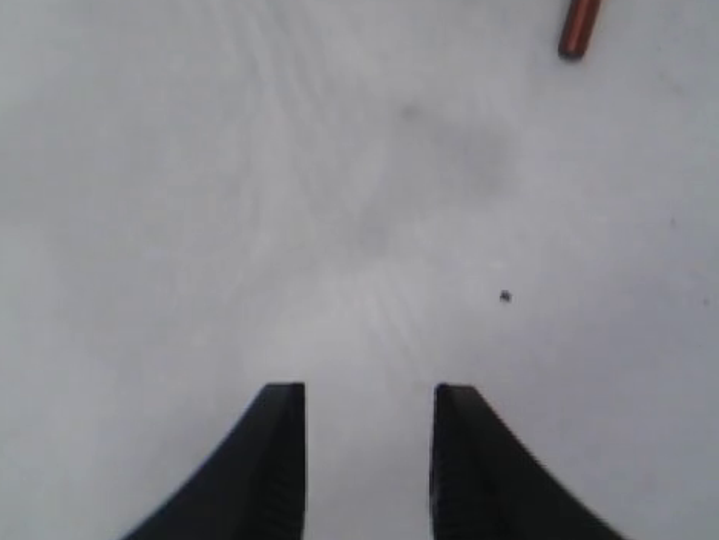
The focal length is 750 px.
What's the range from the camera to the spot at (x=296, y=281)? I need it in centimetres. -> 25.7 centimetres
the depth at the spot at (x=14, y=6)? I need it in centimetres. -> 24.9 centimetres
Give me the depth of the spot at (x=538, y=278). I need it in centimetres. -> 27.0 centimetres
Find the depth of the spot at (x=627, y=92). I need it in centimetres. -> 28.2 centimetres
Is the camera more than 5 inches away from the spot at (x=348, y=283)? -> Yes
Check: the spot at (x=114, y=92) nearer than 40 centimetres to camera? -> Yes
